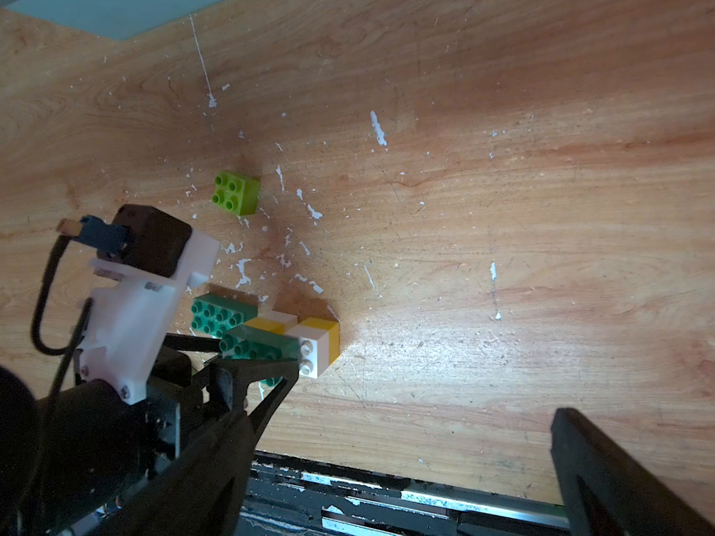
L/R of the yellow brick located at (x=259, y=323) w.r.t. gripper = left
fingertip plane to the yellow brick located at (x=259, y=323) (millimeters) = 155
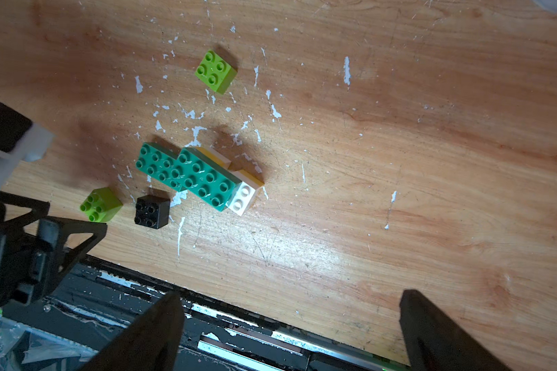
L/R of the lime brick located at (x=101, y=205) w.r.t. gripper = left
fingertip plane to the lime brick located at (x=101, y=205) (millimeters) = 170
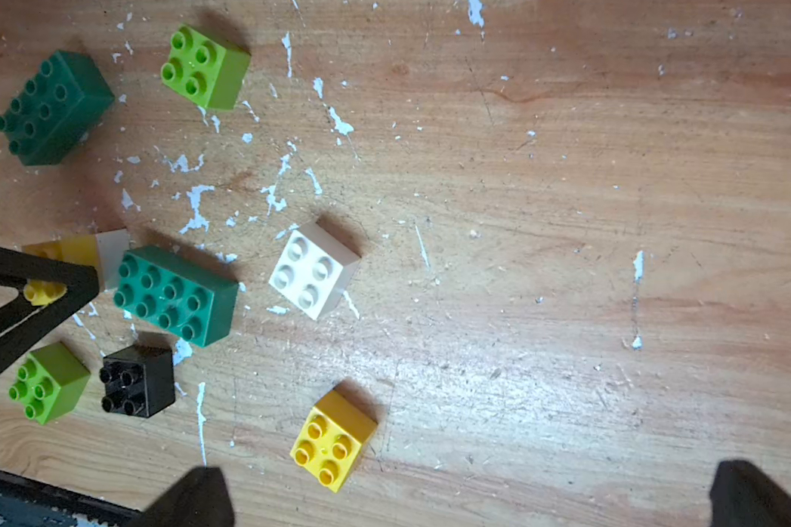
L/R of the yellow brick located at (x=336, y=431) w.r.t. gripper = left
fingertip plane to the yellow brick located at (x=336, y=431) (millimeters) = 120
